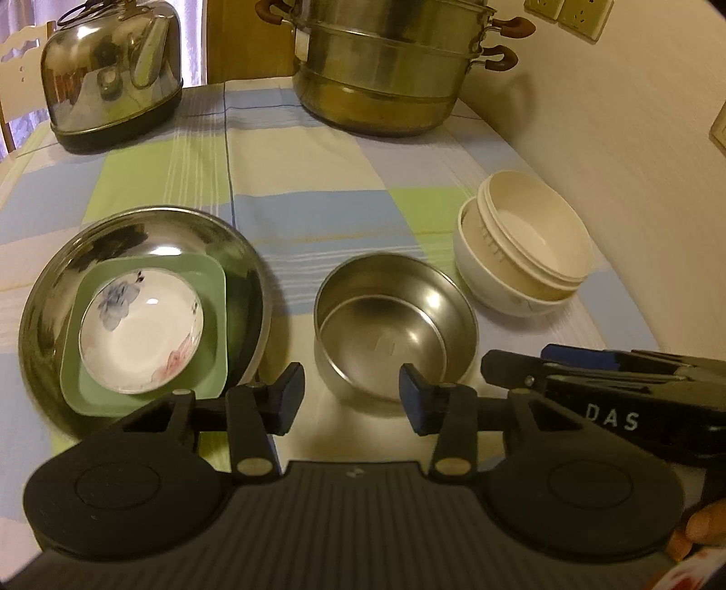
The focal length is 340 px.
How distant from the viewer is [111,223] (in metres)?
0.237

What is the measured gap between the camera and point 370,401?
0.200 m

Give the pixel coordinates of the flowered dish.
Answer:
(141, 331)

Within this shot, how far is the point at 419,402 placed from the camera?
10.5cm

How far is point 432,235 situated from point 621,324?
261mm

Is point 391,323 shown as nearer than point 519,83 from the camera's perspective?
Yes

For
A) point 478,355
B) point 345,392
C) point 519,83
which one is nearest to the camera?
point 345,392

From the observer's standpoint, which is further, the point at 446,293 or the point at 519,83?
the point at 519,83

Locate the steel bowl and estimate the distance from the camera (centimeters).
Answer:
[395,325], 26.4 centimeters

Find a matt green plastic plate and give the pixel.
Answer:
(209, 291)

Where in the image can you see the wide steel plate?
(59, 291)

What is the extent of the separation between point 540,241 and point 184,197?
360 mm

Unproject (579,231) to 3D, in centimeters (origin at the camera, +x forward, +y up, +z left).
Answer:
(25.0, 5.0, -20.1)

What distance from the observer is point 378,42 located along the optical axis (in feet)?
1.025

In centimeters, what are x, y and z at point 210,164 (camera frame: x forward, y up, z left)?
(35.0, 14.2, 16.6)

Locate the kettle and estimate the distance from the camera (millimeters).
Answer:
(114, 73), 273 millimeters

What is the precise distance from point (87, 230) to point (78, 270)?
0.037 metres

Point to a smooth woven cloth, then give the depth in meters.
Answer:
(318, 182), 0.355 meters

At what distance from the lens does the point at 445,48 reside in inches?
12.77

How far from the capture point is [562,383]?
0.114 meters

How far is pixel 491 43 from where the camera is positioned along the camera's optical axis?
48.5 cm

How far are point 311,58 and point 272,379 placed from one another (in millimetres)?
380

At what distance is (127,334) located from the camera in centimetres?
21.4
